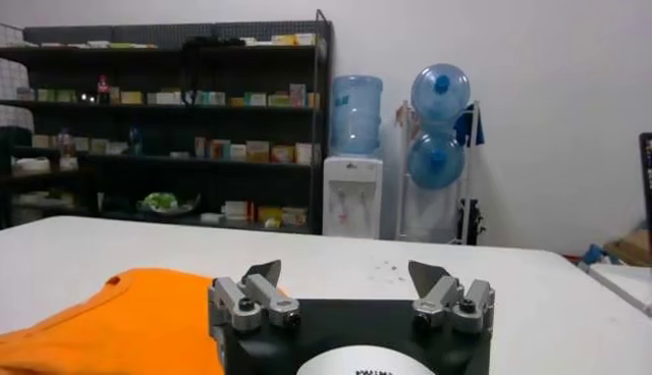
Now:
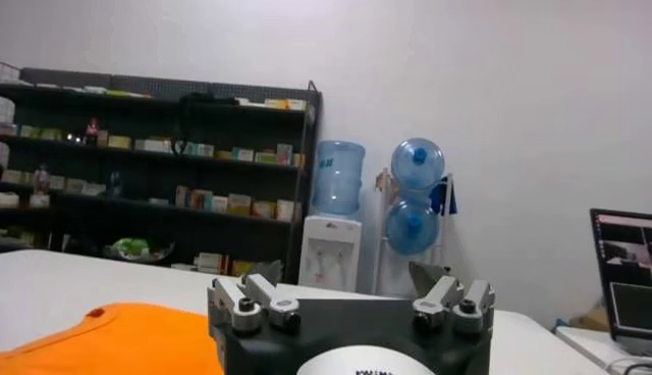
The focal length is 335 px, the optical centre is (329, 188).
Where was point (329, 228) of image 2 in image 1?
[350, 169]
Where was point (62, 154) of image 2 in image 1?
[79, 115]
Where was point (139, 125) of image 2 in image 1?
[148, 78]
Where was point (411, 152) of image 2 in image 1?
[432, 80]
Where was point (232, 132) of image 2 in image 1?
[242, 76]
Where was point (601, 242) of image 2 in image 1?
[649, 171]
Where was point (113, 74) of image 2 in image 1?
[114, 25]
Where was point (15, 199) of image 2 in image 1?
[46, 163]
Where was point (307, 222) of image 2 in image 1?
[326, 164]
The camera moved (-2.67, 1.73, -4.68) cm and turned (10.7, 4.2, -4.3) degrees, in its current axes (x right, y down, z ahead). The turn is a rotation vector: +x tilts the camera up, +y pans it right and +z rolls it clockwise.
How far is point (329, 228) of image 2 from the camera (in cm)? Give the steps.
In image 1: (350, 169)
Lens distortion: small
With the camera's turn undone = (350, 169) rotated by (-10.7, -4.2, 4.3) degrees = (324, 232)
Disparity in x = 324 − 329 = -5 px, too small to triangulate
Depth by eye ≈ 172.1 cm
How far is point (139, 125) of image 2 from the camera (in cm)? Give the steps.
In image 1: (148, 78)
Lens distortion: small
With the camera's turn undone = (148, 78) rotated by (-10.7, -4.2, 4.3) degrees = (131, 127)
Disparity in x = 131 − 139 = -8 px, too small to triangulate
Depth by eye ≈ 226.7 cm
